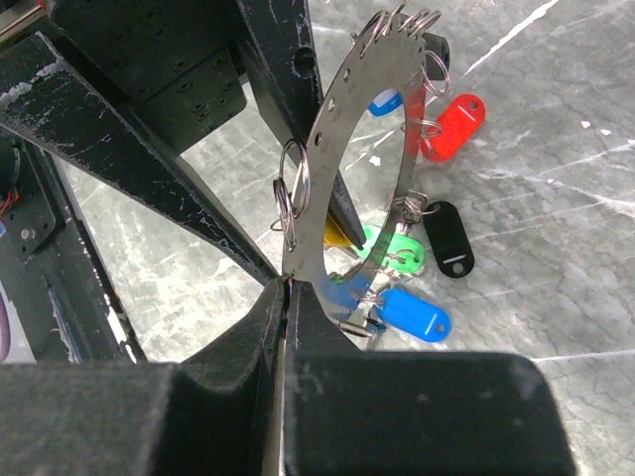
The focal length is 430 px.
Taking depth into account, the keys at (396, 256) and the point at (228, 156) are 15.8 centimetres apart.
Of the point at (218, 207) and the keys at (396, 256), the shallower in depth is the point at (218, 207).
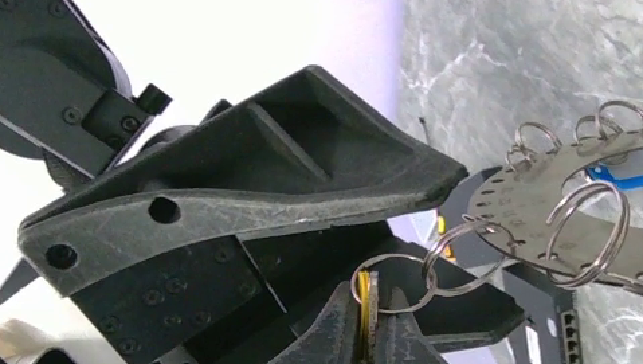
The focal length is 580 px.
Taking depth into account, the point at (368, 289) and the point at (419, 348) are 3.5 centimetres apart.
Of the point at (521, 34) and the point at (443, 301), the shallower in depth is the point at (443, 301).
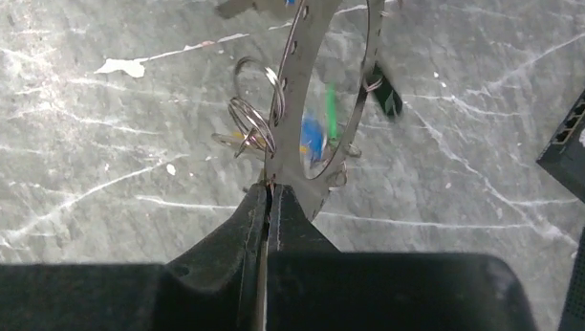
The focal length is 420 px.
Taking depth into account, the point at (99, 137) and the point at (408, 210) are 24.9 centimetres apart.
